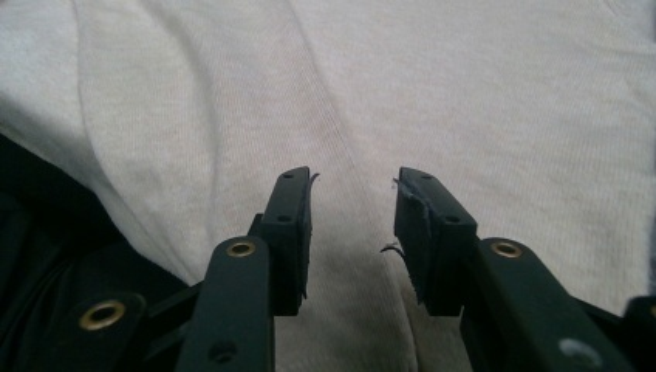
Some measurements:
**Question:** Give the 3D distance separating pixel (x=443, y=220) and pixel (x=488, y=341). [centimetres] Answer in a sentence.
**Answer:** My estimate is 2.5 cm.

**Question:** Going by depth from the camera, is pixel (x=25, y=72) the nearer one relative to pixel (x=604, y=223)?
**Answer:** nope

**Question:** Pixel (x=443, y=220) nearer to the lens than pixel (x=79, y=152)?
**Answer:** yep

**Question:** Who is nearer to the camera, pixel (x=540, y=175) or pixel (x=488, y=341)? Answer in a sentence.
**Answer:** That's pixel (x=488, y=341).

